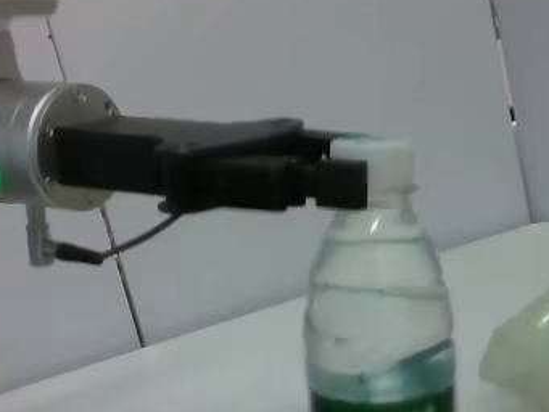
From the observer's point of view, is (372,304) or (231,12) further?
(231,12)

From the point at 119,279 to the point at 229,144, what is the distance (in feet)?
1.642

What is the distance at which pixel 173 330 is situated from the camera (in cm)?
87.6

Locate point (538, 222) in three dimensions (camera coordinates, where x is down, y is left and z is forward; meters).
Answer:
(0.016, -0.266, 0.966)

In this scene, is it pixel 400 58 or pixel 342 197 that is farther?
pixel 400 58

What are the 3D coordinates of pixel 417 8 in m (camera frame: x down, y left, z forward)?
(-0.183, -0.133, 0.909)

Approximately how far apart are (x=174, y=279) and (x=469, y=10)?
1.228ft

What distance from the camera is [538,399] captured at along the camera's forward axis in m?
0.434

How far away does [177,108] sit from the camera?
0.849 metres

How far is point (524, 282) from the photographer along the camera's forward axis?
772 millimetres

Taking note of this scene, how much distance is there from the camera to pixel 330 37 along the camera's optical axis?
0.884 metres

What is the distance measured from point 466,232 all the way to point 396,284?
1.979 ft

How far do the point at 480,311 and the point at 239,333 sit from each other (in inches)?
8.50

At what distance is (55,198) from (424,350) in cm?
17.0

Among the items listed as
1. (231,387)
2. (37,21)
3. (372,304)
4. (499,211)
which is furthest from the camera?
(499,211)

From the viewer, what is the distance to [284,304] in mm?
893

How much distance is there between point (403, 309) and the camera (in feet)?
1.195

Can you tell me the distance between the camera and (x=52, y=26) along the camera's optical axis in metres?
0.809

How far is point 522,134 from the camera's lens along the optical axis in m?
0.945

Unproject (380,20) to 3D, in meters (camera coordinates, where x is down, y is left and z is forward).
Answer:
(-0.170, -0.097, 0.898)

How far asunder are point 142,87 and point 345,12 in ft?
0.640

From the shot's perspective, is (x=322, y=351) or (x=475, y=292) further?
(x=475, y=292)

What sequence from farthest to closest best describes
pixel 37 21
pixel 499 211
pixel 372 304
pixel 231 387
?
pixel 499 211
pixel 37 21
pixel 231 387
pixel 372 304
